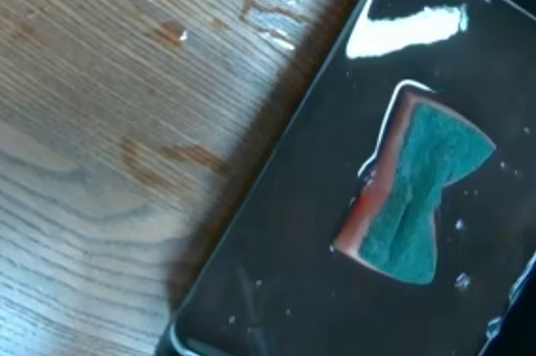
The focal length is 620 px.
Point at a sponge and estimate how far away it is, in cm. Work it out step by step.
Pixel: (434, 148)
Opposite edges: (378, 269), (452, 112)
Apparent size = √((452 − 378)² + (269 − 112)²) = 174 px
Physical size ≈ 9.7 cm
Distance from the camera = focal length × physical size ÷ apparent size = 620 × 9.7 ÷ 174 = 34.6 cm
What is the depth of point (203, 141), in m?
0.324
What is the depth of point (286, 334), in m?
0.342
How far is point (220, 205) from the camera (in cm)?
33.0
